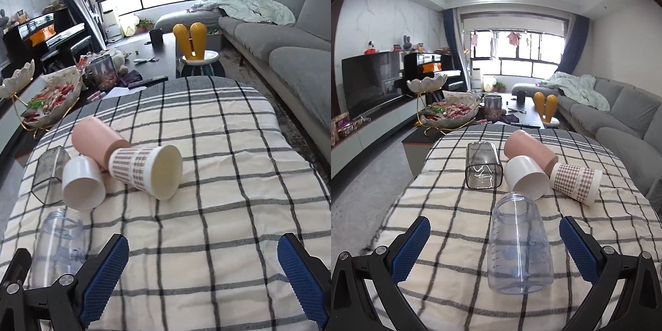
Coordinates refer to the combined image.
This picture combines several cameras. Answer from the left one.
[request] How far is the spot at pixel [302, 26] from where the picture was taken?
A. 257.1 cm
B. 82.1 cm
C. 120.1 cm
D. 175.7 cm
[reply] C. 120.1 cm
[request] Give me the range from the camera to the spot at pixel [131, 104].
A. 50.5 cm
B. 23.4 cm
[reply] A. 50.5 cm
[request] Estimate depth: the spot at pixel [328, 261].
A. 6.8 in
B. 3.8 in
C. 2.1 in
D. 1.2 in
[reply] A. 6.8 in
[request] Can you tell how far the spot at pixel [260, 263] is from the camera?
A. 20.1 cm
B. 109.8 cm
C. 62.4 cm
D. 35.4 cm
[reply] A. 20.1 cm
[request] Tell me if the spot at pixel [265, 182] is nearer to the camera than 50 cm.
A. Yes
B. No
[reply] A. Yes
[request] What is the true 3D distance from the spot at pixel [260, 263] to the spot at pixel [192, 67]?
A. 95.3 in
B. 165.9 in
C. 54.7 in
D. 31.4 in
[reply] C. 54.7 in
